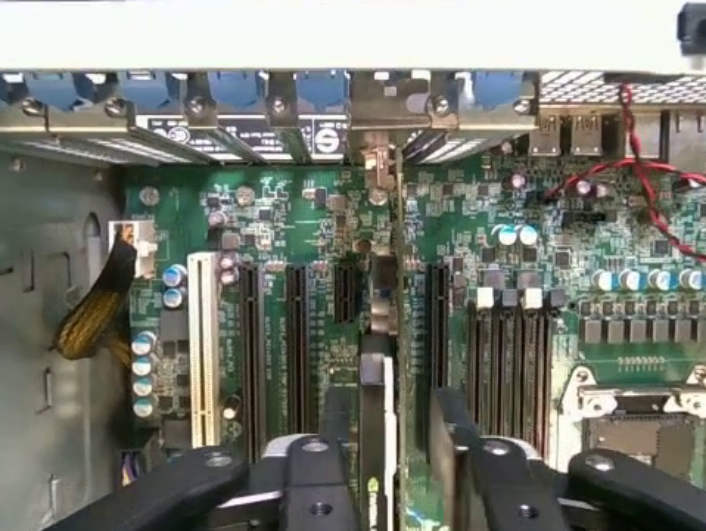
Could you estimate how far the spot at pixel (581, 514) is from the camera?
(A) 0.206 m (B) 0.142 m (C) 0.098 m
C

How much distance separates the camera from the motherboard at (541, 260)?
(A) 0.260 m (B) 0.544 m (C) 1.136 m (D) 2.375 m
A

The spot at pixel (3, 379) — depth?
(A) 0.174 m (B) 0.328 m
A

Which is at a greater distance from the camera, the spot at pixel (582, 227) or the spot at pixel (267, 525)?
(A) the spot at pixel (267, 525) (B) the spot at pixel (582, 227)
B

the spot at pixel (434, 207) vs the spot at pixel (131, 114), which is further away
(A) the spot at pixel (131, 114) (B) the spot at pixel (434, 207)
B

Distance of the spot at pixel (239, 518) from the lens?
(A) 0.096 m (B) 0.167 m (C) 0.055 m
A

